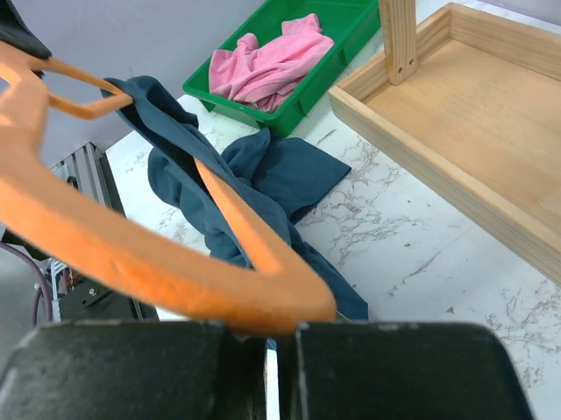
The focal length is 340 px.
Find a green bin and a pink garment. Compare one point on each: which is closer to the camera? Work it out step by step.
Green bin: pixel (337, 17), depth ≈ 68.6 cm
Pink garment: pixel (250, 74), depth ≈ 55.4 cm
Compare the depths: 55.4 < 68.6
Answer: pink garment
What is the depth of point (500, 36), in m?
0.47
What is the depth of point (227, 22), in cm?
74.0
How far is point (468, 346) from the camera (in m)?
0.03
